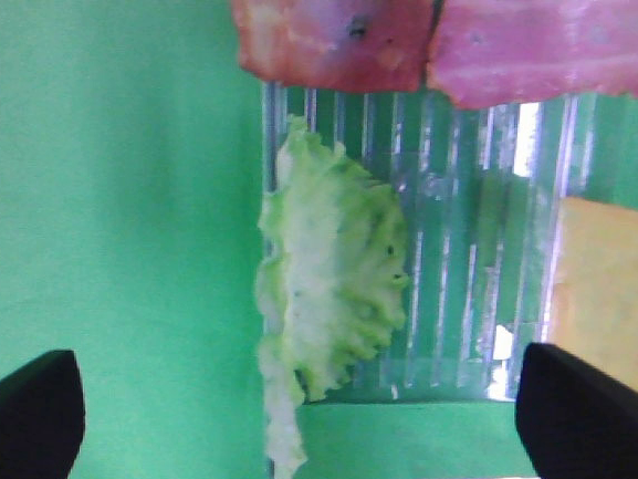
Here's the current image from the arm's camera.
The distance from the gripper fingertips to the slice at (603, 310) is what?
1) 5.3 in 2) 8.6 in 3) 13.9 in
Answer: 1)
